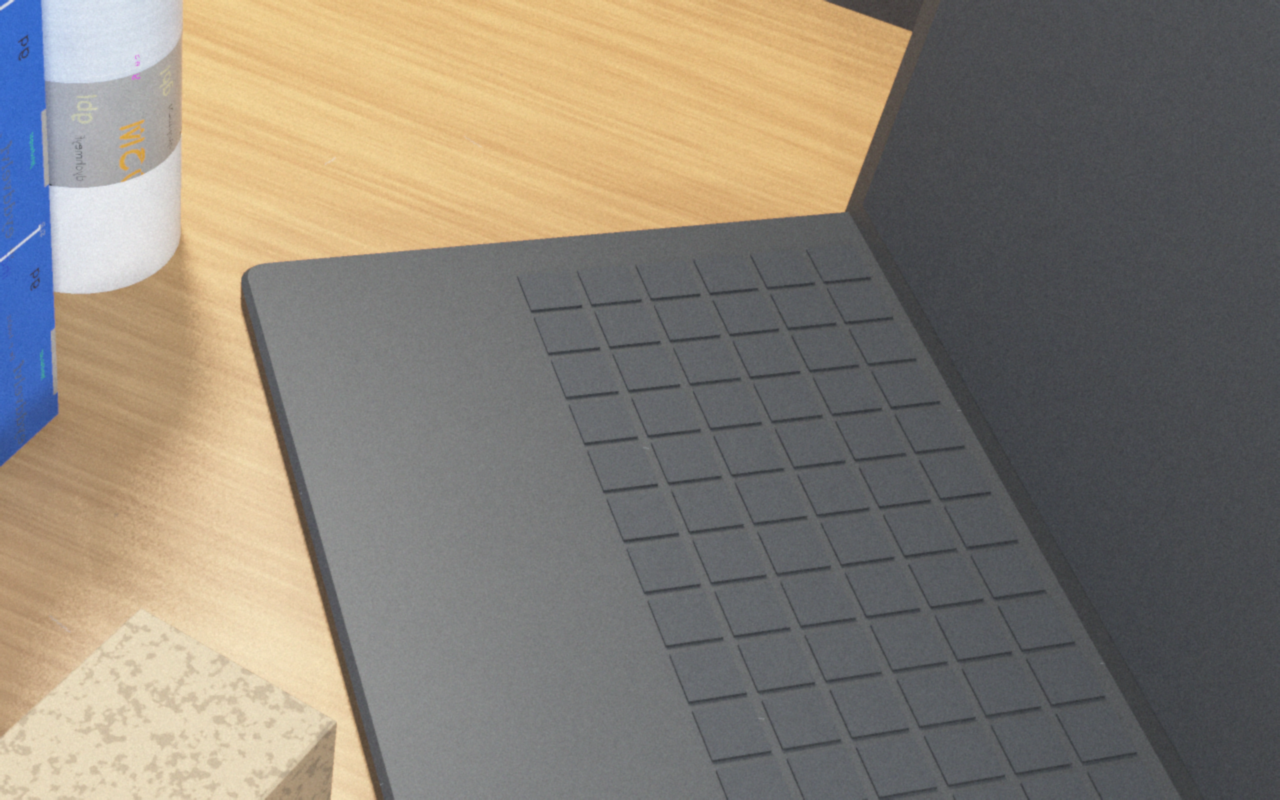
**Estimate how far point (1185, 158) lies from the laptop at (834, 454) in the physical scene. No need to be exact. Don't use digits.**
Fourteen centimetres

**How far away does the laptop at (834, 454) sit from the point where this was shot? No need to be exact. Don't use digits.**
Sixty-six centimetres

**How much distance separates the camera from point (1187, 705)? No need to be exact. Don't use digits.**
Fifty-eight centimetres

